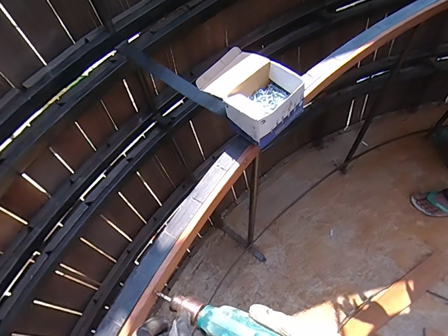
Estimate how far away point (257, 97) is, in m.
0.570
